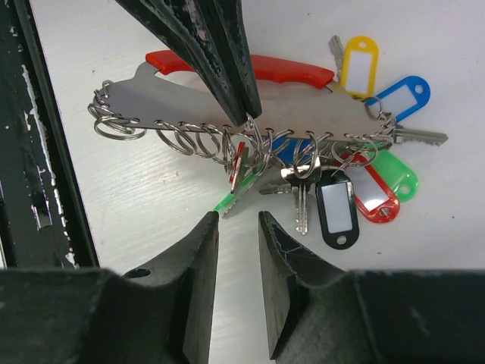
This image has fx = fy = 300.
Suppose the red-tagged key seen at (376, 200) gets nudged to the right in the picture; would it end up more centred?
No
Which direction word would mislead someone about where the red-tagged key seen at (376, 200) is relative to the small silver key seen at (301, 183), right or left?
Left
